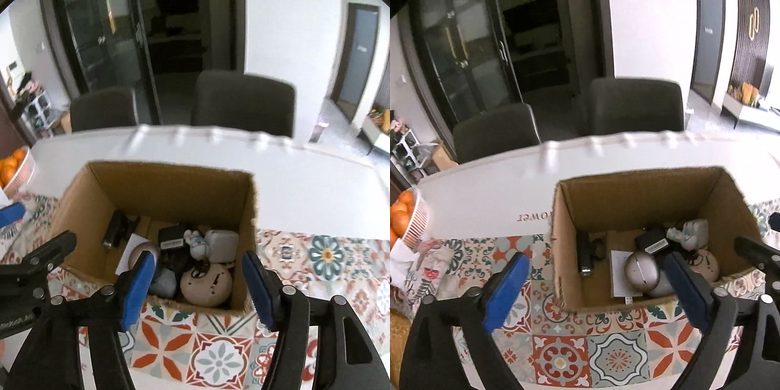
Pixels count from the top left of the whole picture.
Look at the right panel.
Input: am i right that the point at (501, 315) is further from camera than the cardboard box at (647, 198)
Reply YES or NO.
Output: NO
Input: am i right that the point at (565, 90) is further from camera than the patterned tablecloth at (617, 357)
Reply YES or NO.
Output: YES
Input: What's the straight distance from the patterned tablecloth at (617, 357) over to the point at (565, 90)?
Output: 3238mm
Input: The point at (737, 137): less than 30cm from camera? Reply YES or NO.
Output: NO
